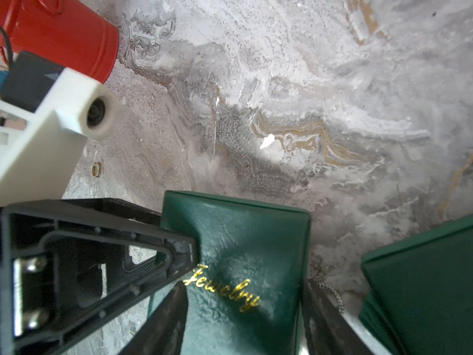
Question: Looking at this photo, what's the depth of the lift-off lid box seen at column 244, row 246? (in inches) Number only.
Answer: 3.9

Question: Calculate the tool-frame translation, excluding approach, that aligns the gripper with the lift-off lid box seen at column 244, row 246. (in inches)
Answer: 0.1 to the left; 0.6 up

